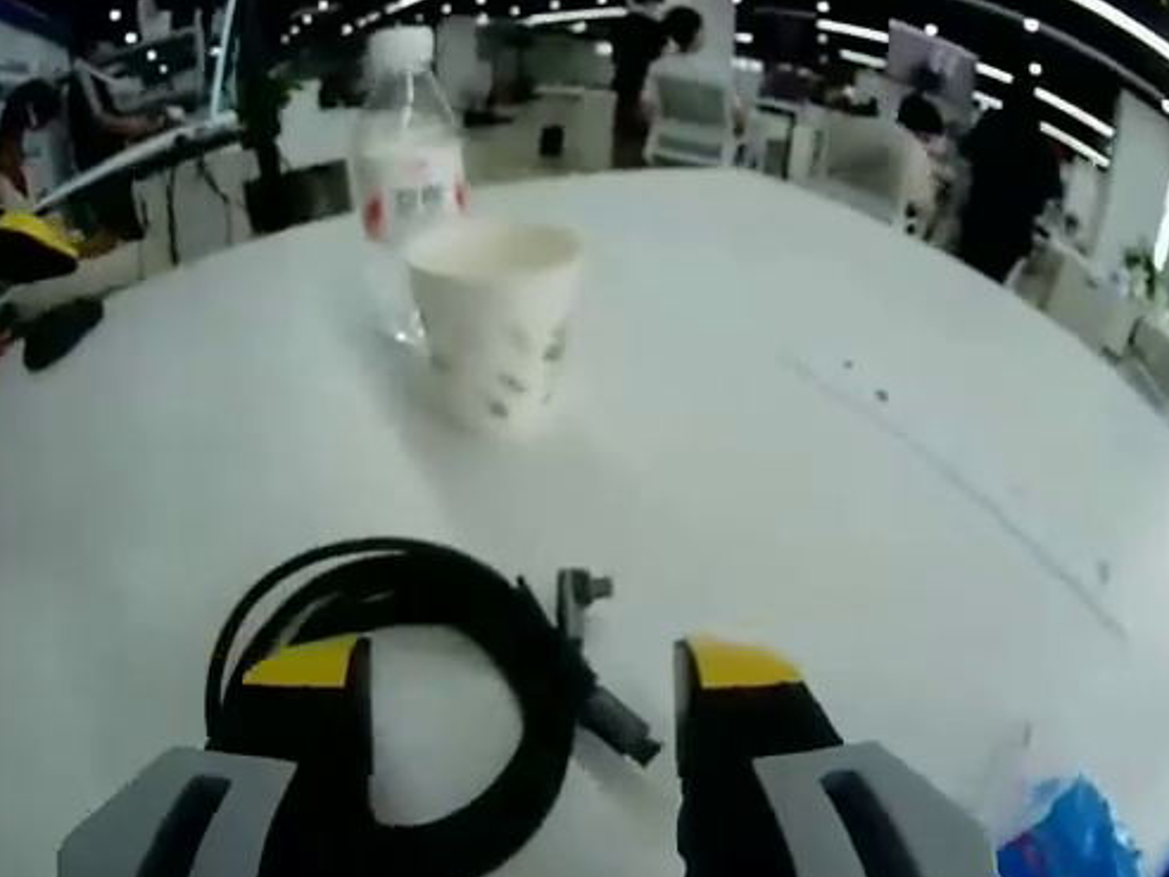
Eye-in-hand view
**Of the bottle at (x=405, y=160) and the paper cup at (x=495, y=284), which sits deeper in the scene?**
the bottle

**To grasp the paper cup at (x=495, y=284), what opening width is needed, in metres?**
around 0.056 m

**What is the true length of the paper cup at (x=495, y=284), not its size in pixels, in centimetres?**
around 9.4 cm

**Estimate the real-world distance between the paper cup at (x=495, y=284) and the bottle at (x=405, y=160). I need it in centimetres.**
around 10.5 cm

